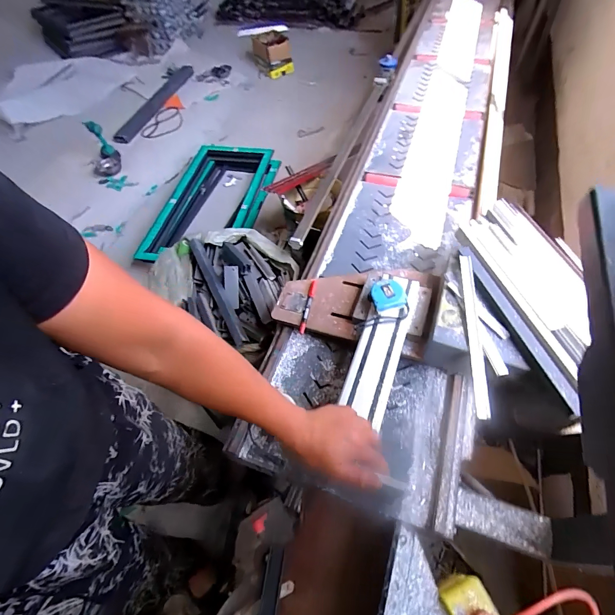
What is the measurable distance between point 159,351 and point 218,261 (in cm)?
73.7

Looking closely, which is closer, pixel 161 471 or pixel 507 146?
pixel 161 471

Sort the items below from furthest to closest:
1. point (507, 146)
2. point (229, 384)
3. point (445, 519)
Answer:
point (507, 146), point (445, 519), point (229, 384)

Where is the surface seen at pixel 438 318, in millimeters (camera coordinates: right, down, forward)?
(243, 20, 652)

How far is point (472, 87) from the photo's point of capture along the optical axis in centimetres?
141.1

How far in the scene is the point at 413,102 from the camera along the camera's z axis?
4.444 feet

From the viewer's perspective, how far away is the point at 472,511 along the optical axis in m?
0.598

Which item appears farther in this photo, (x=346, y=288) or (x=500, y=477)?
(x=500, y=477)

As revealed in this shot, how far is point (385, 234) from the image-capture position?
947 millimetres

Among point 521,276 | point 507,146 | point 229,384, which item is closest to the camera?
point 229,384

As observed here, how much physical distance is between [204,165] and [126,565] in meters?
2.272

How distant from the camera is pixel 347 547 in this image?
21.92 inches

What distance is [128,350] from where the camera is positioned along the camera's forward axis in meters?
0.306

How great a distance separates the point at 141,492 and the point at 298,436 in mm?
306

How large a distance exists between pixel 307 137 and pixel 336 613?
269.5 cm

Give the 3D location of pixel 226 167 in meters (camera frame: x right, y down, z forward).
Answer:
(-0.528, -0.914, 2.296)

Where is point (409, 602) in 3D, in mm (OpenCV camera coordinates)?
(147, 425, 508)

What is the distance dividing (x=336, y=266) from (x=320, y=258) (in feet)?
0.162

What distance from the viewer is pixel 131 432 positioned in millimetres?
497

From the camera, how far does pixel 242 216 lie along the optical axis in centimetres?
203.7

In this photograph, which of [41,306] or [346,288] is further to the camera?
[346,288]

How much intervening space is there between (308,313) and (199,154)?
2075 mm

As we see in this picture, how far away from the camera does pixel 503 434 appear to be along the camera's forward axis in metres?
0.817
